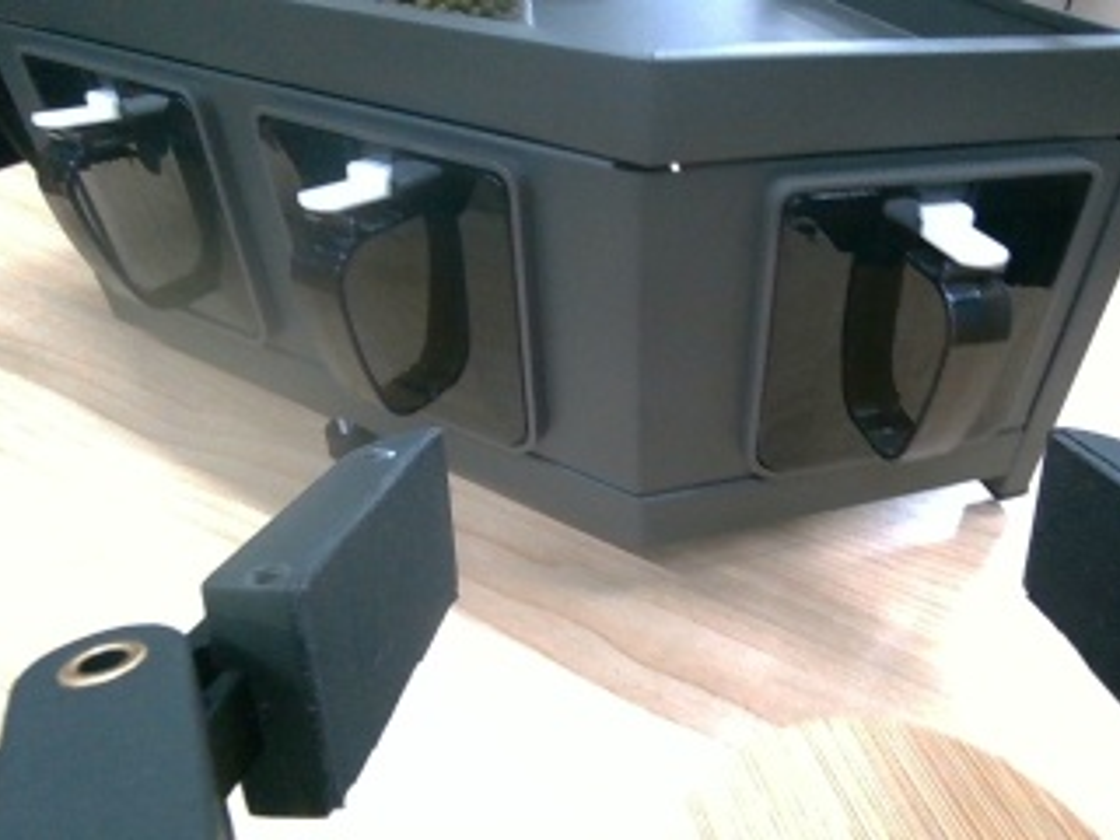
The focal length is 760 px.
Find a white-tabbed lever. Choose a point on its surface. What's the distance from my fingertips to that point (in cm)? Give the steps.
Where the fingertips would meet: pixel (738, 465), depth ≈ 11.2 cm
White-tabbed lever: pixel (939, 218), depth ≈ 16.3 cm
Forward = object depth - fingertip depth = 16.3 - 11.2 = 5.1 cm
Right of the fingertips ≈ 4.7 cm
Down from the fingertips ≈ -5.0 cm
Straight-line distance = sqrt(forward^2 + right^2 + down^2) = sqrt(5.1^2 + 4.7^2 + (-5.0)^2) = 8.5 cm
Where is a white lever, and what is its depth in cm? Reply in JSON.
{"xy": [362, 187], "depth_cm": 16.8}
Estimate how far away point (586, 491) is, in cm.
20.3
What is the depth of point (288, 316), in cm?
23.7
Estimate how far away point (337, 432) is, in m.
0.257
